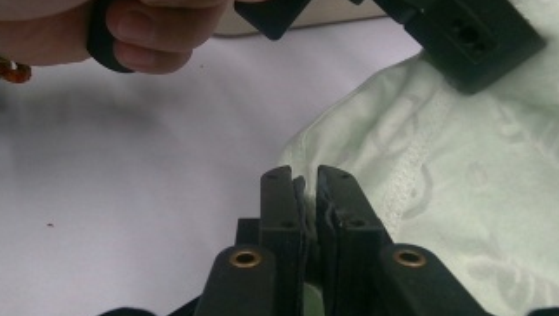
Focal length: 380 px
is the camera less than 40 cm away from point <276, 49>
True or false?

True

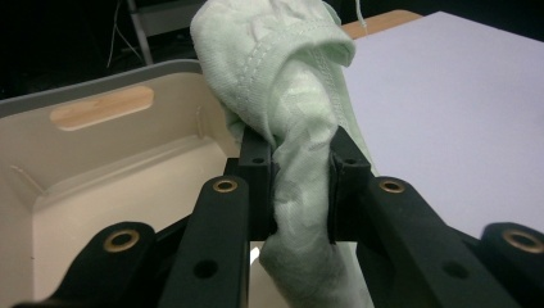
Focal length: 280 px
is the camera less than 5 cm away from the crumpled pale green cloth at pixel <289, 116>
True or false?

False

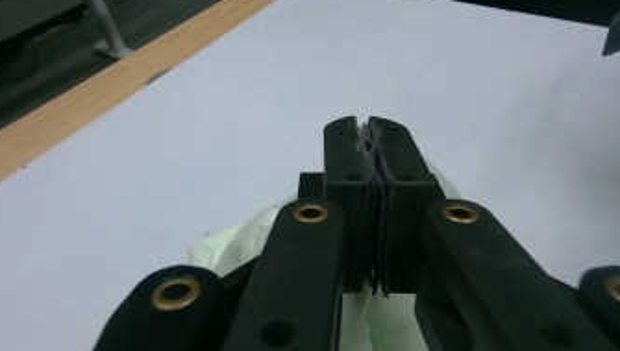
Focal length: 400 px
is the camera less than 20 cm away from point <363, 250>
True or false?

True

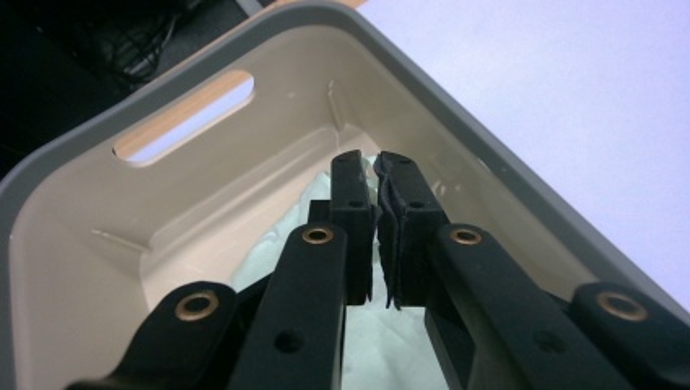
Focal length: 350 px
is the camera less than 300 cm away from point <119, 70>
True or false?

True

